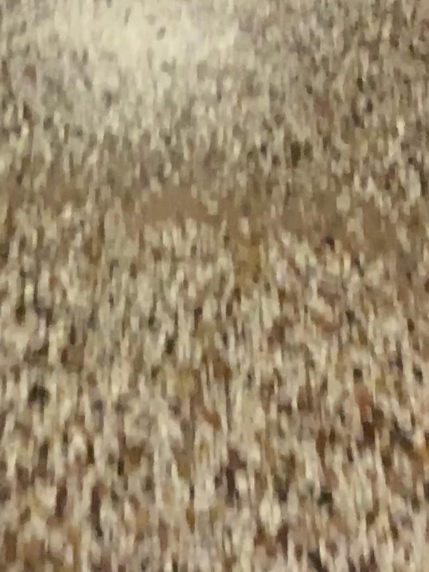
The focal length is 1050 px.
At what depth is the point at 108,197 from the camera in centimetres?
155

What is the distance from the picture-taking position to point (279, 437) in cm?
137

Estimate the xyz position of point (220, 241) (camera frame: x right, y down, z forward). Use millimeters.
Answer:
(9, -66, 1544)

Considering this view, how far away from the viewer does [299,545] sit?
1.29 meters

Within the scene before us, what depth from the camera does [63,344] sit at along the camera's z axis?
1.38m

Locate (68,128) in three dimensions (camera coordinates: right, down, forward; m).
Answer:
(-0.23, -0.25, 1.62)

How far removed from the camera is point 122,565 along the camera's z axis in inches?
48.3

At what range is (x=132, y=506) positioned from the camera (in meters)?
1.27

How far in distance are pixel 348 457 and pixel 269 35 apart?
2.67ft

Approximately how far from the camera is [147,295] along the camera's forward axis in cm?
146

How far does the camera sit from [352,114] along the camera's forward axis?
177cm

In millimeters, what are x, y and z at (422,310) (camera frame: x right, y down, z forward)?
(299, 34, 1552)

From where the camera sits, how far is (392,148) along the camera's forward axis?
174cm
